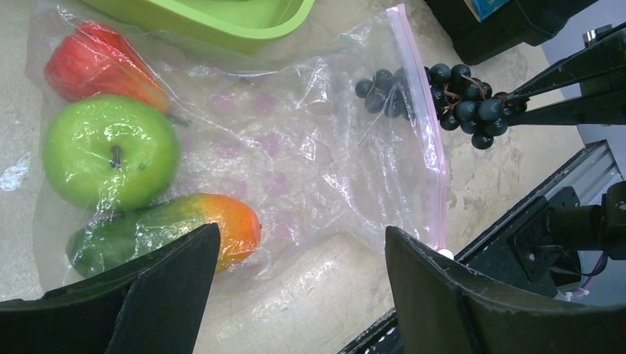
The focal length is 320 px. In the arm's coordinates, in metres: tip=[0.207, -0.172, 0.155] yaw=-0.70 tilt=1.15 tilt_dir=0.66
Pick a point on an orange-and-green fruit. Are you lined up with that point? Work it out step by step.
Orange-and-green fruit: pixel (122, 237)
Going straight down, the gripper lands at: (252, 241)
Error right in the image ~ -0.080 m
Error up in the image ~ -0.001 m
Image right, in the arm's axes = (cos(yaw), sin(yaw)) = (cos(-0.70), sin(-0.70)) = (0.765, -0.644)
Image up, in the arm's axes = (-sin(yaw), cos(yaw)) = (0.644, 0.765)
Move = error right * image right + error up * image up = -0.080 * (0.765, -0.644) + (-0.001) * (0.644, 0.765) = (-0.062, 0.051) m
New position = tip + move = (0.207, -0.172) + (-0.062, 0.051) = (0.145, -0.121) m
Length of the move = sqrt((-0.062)**2 + 0.051**2) = 0.080 m
Lined up (within 0.02 m)? 0.080 >= 0.02, so no
